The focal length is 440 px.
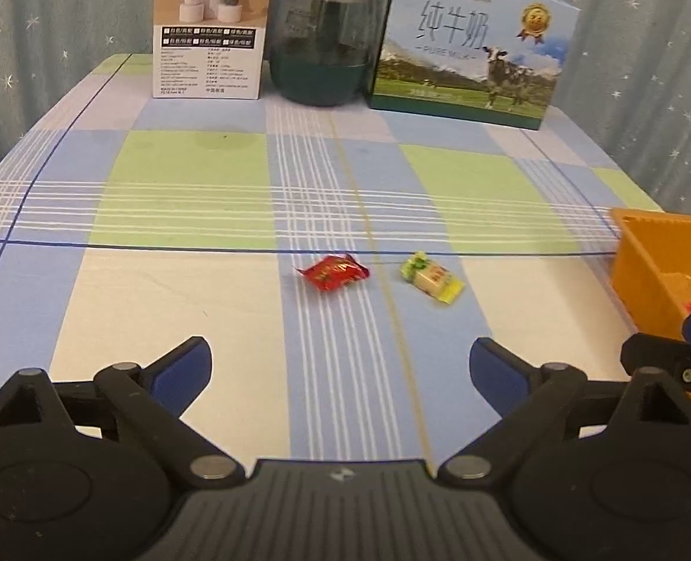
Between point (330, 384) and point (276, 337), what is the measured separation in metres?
0.046

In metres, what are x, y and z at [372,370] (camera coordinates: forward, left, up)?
(0.268, -0.016, -0.056)

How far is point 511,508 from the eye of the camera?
54 millimetres

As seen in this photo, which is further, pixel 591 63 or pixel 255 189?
pixel 591 63

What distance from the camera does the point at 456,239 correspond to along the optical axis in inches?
14.59

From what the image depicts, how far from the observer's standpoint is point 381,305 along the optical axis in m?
0.306

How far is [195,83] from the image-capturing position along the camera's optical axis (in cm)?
45.8

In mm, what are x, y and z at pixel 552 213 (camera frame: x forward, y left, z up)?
(431, -225, 68)

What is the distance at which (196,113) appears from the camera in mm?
446

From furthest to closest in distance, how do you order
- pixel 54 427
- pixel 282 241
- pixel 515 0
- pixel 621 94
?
pixel 621 94 → pixel 515 0 → pixel 282 241 → pixel 54 427

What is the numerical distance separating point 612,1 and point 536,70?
0.376 meters

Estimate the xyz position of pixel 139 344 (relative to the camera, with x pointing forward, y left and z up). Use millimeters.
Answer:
(246, 126, -42)

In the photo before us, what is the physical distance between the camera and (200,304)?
0.276 meters

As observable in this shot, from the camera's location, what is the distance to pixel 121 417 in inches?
2.93

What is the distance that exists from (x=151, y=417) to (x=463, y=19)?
0.544 meters

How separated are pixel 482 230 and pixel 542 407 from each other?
1.075 feet

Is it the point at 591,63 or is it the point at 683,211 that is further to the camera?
the point at 683,211

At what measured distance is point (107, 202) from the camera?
12.65 inches

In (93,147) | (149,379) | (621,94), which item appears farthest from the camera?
(621,94)

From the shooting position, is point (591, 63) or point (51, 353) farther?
point (591, 63)

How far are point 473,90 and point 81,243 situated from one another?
1.638 feet

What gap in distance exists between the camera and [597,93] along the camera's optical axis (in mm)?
763

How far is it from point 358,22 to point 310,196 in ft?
0.802
